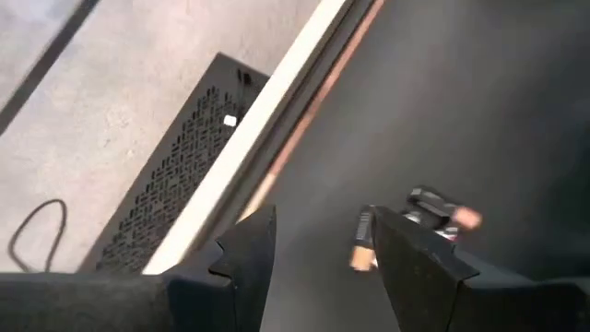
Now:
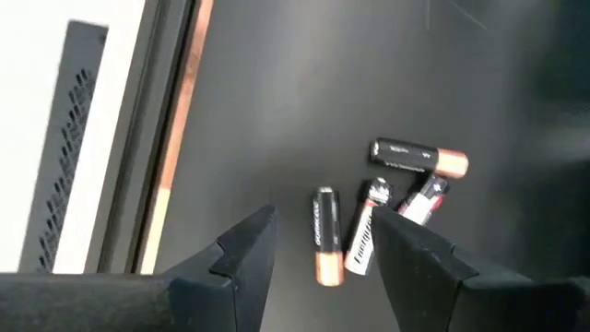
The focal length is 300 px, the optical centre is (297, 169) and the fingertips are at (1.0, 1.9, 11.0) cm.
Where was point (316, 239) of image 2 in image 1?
[359, 236]
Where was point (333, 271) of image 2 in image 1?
[365, 261]
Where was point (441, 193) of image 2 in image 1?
[456, 233]
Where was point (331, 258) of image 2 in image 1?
[366, 251]
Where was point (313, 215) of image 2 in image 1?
[359, 222]
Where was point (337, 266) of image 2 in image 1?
[370, 258]
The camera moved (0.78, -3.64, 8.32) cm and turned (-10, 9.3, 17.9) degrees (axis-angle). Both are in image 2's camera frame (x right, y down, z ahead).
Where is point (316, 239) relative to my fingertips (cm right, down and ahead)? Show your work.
Same point in image 1: (359, 236)
Lens distortion: small
With the camera's turn undone = (359, 236) rotated by (10, -9.3, -17.9) degrees = (318, 169)
Shift in y = 169 - 239 = -70 px
Pixels from centre = 169 - 169 = 0 px
Depth = (focal length · move down - pixels from centre · move ahead) / shift = (300 · (-3.64) - 0 · 8.32) / (-70) = (-1092 - 0) / (-70) = -1092 / (-70) = 15.6 cm
Right of the camera = (x - centre x) · depth / focal length = (316 - 297) · 15.6 / 300 = 1.0 cm
Down from the camera = (y - centre y) · depth / focal length = (239 - 169) · 15.6 / 300 = 3.6 cm
From the fingertips = (right, down, depth) - fingertips = (1.0, 3.6, 15.6) - (1.0, 1.9, 11.0) = (0.0, 1.7, 4.6) cm
Is that point where the fingertips would close? no
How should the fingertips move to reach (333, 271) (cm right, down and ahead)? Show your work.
Same point in image 1: (365, 261)
Lens distortion: small
With the camera's turn undone = (365, 261) rotated by (10, -9.3, -17.9) degrees = (330, 189)
Shift in y = 189 - 271 = -82 px
Pixels from centre = 189 - 169 = 20 px
Depth = (focal length · move down - pixels from centre · move ahead) / shift = (300 · (-3.64) - 20 · 8.32) / (-82) = (-1092 - 166.4) / (-82) = -1258.4 / (-82) = 15.3 cm
Right of the camera = (x - centre x) · depth / focal length = (333 - 297) · 15.3 / 300 = 1.8 cm
Down from the camera = (y - centre y) · depth / focal length = (271 - 169) · 15.3 / 300 = 5.2 cm
From the fingertips = (right, down, depth) - fingertips = (1.8, 5.2, 15.3) - (1.0, 1.9, 11.0) = (0.8, 3.3, 4.3) cm
Is that point where the fingertips would close? no
